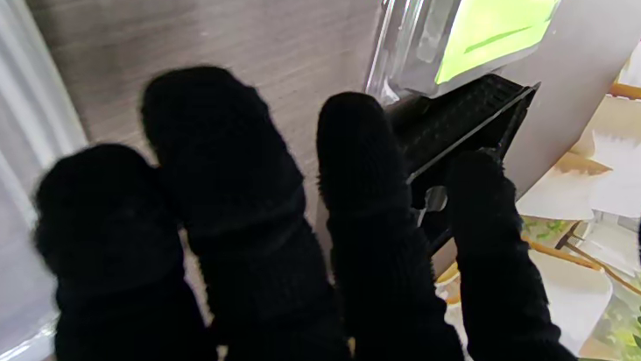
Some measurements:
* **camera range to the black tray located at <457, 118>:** 11.4 inches
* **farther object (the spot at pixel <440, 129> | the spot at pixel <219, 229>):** the spot at pixel <440, 129>
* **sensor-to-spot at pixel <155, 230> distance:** 2.5 inches
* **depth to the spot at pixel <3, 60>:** 4.4 inches
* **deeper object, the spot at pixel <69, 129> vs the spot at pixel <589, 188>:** the spot at pixel <589, 188>
